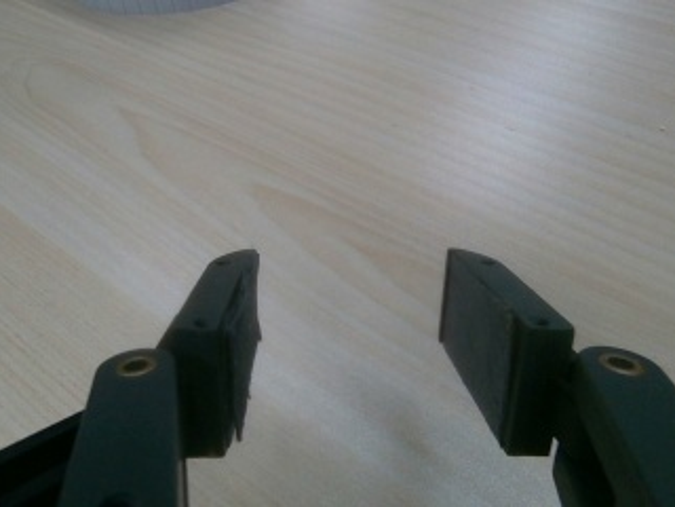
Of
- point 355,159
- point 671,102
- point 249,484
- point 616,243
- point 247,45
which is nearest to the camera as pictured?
point 249,484

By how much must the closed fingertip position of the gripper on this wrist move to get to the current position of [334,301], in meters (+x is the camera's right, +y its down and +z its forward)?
(-0.003, 0.009, 0.041)

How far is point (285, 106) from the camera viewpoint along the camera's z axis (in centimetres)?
21.5

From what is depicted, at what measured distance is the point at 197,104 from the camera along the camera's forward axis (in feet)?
0.707

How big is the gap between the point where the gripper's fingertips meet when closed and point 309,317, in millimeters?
42

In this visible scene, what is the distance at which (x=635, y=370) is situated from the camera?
0.068 m

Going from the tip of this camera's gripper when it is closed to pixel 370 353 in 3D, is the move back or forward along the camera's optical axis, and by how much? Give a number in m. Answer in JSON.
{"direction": "forward", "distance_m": 0.031}

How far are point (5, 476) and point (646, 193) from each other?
0.694 feet

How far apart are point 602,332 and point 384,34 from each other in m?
0.186

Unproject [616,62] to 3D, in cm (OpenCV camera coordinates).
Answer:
(13.8, -9.5, 23.5)

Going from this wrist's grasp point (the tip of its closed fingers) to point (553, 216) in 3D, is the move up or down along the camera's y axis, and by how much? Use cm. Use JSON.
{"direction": "up", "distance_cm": 2.0}

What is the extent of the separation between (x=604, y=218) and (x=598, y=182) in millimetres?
19

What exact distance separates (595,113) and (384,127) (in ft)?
0.312

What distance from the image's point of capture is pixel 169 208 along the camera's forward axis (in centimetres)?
17.8

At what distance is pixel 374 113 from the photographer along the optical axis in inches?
8.33

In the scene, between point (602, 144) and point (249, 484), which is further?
point (602, 144)

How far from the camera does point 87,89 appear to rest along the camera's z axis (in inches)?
8.79

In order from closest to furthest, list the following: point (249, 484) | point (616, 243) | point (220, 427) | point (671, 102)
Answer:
point (220, 427)
point (249, 484)
point (616, 243)
point (671, 102)

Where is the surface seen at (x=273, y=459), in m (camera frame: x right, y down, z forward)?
(-0.018, 0.057, 0.125)

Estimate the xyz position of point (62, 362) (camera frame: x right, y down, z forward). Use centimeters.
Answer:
(-8.8, 3.5, 14.0)

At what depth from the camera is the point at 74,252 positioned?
0.165 meters

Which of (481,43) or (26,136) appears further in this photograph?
(481,43)

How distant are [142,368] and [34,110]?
209 mm

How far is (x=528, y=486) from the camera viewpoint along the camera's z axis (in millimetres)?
122

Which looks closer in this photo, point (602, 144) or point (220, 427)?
point (220, 427)

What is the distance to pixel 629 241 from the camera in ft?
0.555

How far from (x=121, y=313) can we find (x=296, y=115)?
0.384 feet
